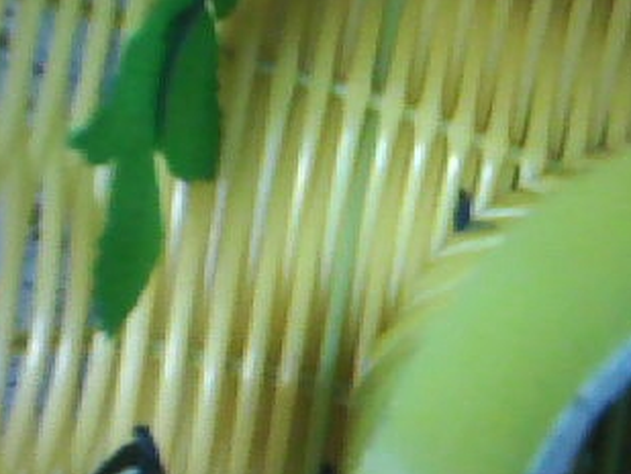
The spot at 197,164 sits fourteen centimetres from the camera.
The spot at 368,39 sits fourteen centimetres from the camera.
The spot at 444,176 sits fourteen centimetres from the camera.
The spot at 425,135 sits fourteen centimetres from the camera.
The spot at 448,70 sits fourteen centimetres from the camera.
